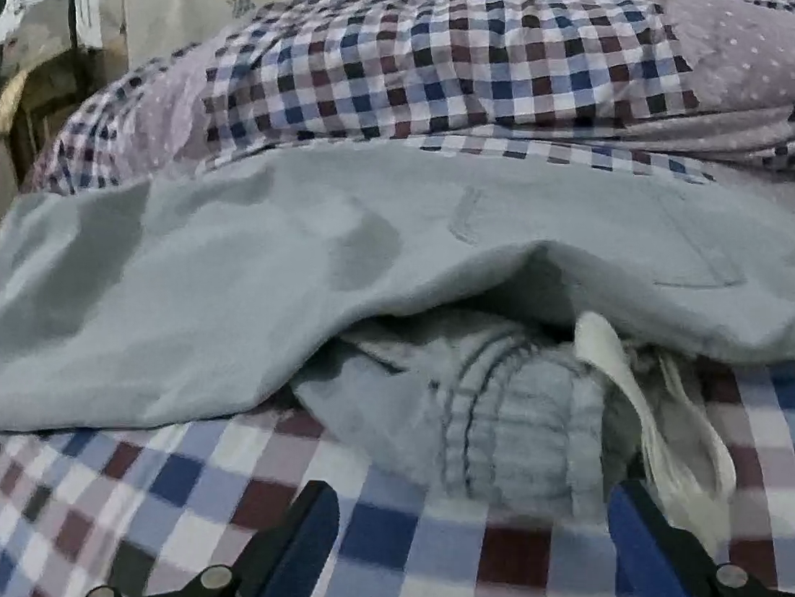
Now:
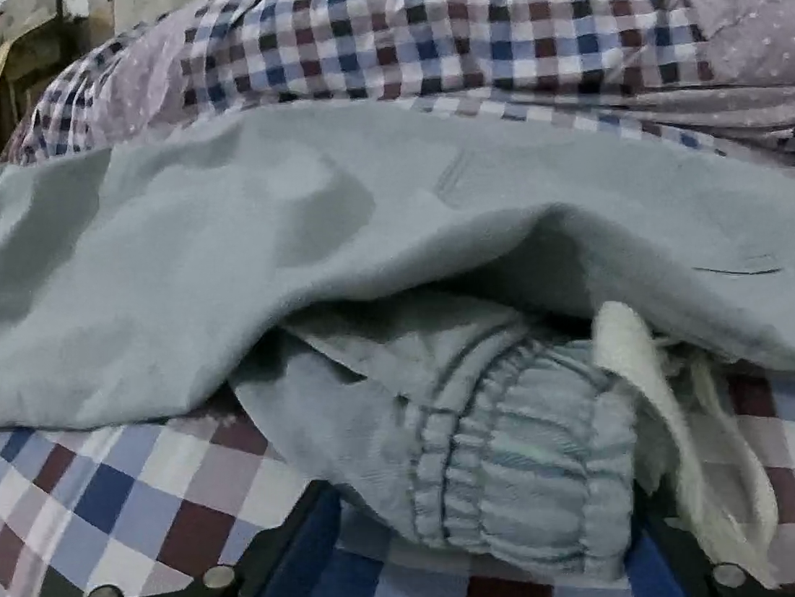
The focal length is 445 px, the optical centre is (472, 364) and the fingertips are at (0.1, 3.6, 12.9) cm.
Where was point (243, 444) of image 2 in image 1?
[302, 432]
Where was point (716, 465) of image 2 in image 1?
[685, 442]
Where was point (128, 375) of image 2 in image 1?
[193, 381]
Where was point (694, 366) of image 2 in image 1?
[663, 363]
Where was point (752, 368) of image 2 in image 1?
[715, 363]
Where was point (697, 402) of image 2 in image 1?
[667, 392]
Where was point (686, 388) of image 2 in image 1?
[657, 381]
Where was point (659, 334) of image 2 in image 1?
[629, 337]
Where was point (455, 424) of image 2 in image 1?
[473, 400]
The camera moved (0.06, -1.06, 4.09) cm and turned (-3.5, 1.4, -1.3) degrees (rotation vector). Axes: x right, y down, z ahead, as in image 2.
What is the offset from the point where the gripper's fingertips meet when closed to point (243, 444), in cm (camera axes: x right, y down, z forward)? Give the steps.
Same point in image 1: (302, 432)
Lens distortion: too large to triangulate
Estimated depth ≈ 13.5 cm
Right of the camera ≈ -7.8 cm
Down from the camera ≈ 2.7 cm
Offset = (right, down, depth) - fingertips = (-7.8, 2.7, 13.5) - (0.1, 3.6, 12.9) = (-7.9, -0.9, 0.6) cm
Would closing now pinch that exact spot? no
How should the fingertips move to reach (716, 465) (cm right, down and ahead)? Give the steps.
Same point in image 1: (685, 442)
Lens distortion: too large to triangulate
Estimated depth ≈ 13.6 cm
Right of the camera ≈ 8.5 cm
Down from the camera ≈ 3.5 cm
Offset = (right, down, depth) - fingertips = (8.5, 3.5, 13.6) - (0.1, 3.6, 12.9) = (8.4, -0.1, 0.7) cm
Would closing now pinch that exact spot? no
